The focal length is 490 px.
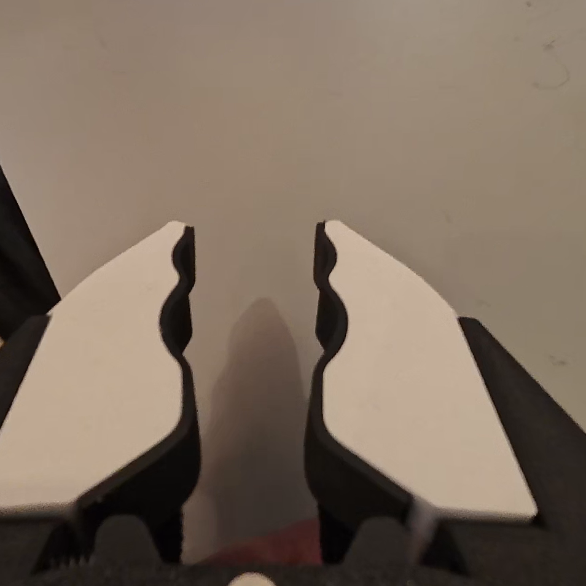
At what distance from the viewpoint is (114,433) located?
0.070 m

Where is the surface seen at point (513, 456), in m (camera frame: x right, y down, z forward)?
(0.030, 0.022, 0.072)

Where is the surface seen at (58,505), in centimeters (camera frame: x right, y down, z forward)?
(-3.0, 2.6, 6.2)

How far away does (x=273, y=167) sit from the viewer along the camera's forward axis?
0.211 metres

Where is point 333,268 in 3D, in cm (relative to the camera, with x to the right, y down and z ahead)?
(0.8, -0.6, 10.6)

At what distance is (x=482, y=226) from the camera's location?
19.7 centimetres

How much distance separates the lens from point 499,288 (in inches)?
7.29

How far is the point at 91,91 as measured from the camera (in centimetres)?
23.3

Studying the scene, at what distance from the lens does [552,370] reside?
17.2cm

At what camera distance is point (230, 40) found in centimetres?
24.8

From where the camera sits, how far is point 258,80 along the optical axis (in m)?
0.235

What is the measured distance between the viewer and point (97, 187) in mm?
208
